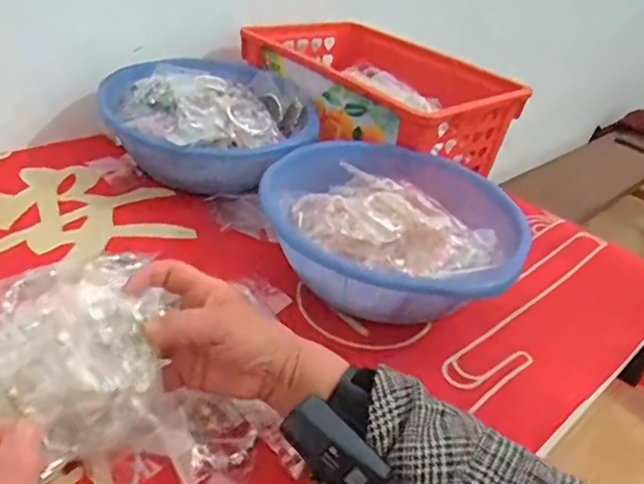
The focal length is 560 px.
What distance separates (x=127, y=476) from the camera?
0.373m

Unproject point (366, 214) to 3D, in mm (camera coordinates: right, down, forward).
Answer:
(42, -26, 528)

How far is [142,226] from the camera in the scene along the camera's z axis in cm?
61.7

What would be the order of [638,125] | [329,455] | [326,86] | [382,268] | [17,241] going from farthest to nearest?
[638,125], [326,86], [17,241], [382,268], [329,455]

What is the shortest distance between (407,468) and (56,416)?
0.231 metres

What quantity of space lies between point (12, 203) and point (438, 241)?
463 mm

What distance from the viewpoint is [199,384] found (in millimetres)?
402

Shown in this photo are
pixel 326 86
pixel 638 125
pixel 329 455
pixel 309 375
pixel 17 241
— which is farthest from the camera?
pixel 638 125

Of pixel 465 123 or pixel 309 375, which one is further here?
pixel 465 123

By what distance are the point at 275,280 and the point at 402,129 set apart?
235mm

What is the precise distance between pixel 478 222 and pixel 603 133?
5.407 feet

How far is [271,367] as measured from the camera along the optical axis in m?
0.375

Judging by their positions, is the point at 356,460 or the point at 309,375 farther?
the point at 309,375

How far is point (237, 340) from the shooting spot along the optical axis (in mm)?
358

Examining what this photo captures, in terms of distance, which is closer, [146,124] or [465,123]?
[146,124]

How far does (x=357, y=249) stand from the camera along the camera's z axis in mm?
522

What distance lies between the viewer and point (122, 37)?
1.771m

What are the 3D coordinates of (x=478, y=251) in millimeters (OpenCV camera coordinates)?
(149, 9, 529)

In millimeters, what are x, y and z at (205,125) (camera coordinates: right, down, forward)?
(-133, -133, 636)

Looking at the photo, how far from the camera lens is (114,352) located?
0.370m

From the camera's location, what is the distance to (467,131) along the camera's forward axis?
2.440 ft

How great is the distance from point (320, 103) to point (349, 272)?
0.339 metres

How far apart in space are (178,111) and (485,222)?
1.184 ft
